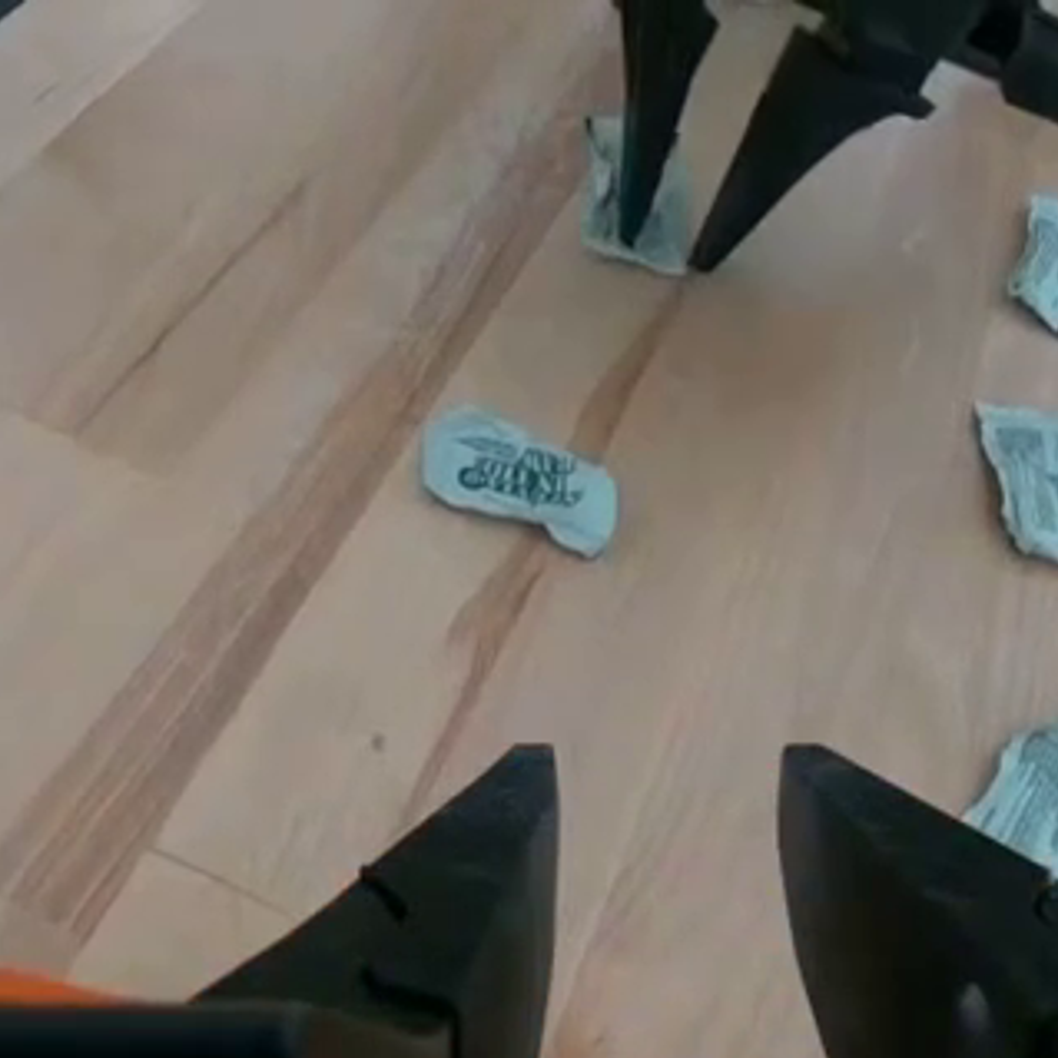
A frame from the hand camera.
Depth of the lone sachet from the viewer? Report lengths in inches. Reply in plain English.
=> Maybe 11 inches.
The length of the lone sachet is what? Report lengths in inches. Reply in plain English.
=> It comes to about 2 inches.
